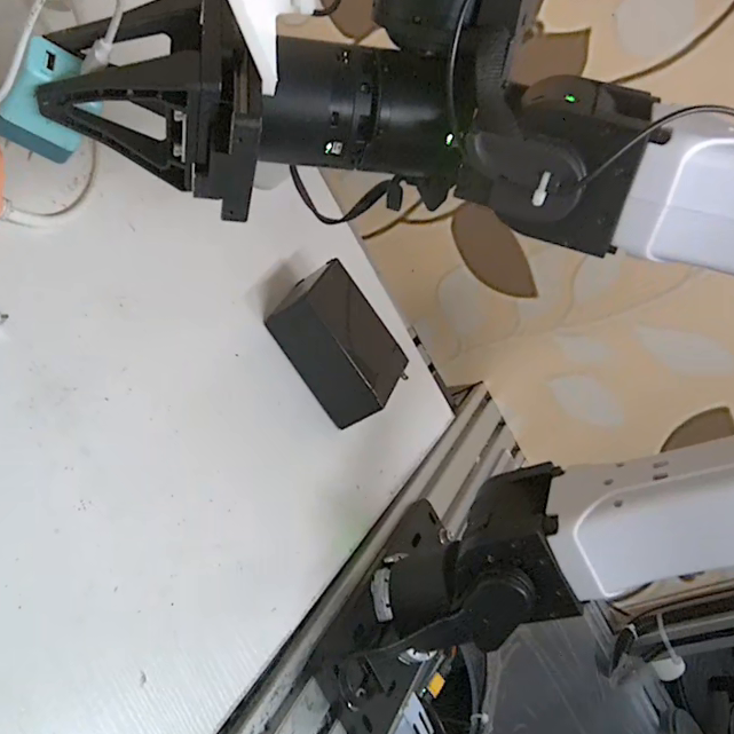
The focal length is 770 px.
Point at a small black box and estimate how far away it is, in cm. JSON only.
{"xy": [331, 333], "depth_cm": 55.7}
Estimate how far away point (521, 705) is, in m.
0.62
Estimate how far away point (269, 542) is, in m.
0.49
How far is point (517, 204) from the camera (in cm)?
36.9
